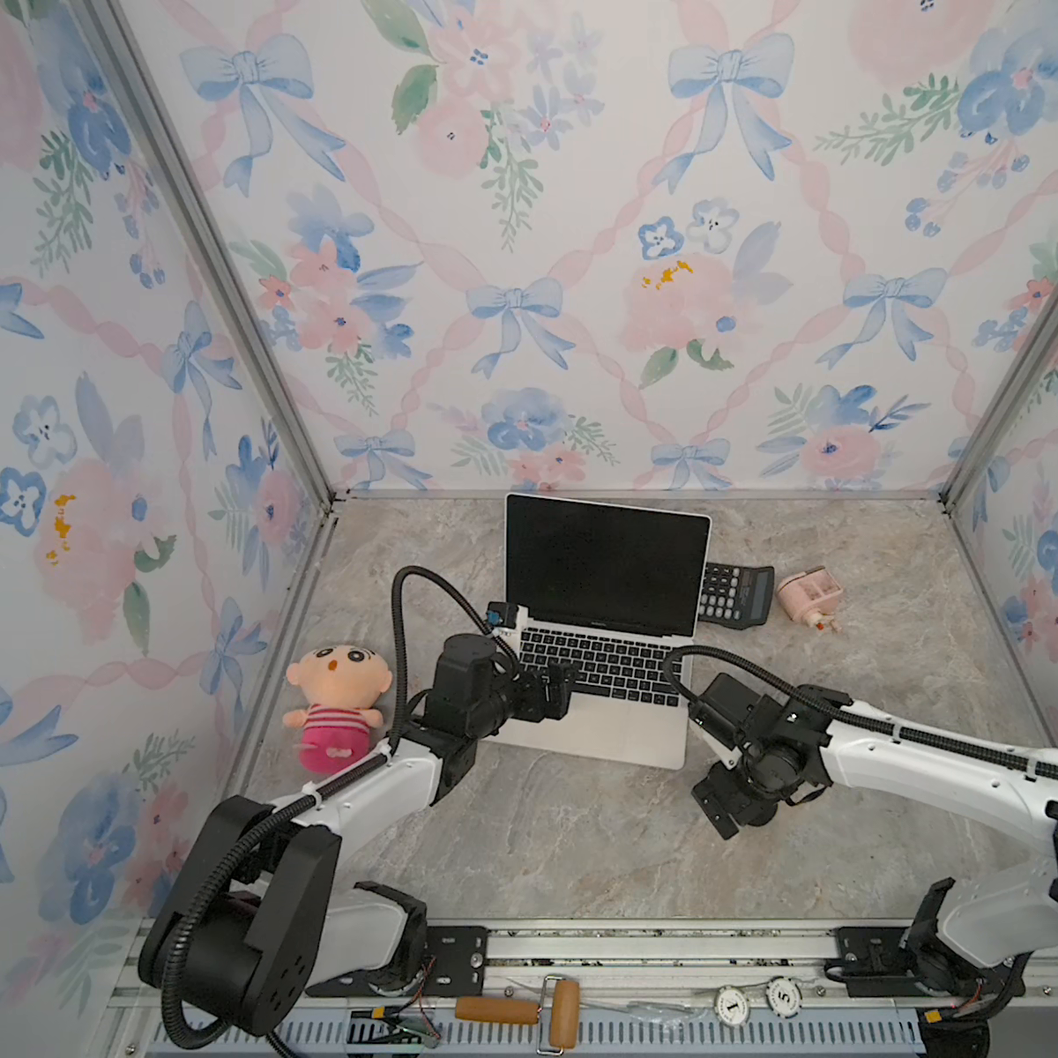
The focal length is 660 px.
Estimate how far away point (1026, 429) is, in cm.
106.5
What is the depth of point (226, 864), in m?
0.41
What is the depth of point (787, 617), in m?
1.04
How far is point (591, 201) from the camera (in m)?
0.87
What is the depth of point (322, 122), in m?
0.80
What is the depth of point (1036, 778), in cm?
46.7
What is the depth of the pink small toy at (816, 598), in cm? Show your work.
Endpoints: (792, 575), (839, 622)
Physical size ≈ 11.0 cm
Size in pixels = √((839 − 792)² + (622 − 575)²) = 66 px
Depth = focal length × physical size / size in pixels = 660 × 11.0 / 66 = 110.0 cm
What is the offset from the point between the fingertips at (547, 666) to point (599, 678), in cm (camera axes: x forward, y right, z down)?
8.2, 6.9, 3.1
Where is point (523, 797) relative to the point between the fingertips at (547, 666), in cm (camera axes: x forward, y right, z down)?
-1.6, -3.2, 17.3
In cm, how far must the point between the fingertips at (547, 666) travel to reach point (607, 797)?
19.2
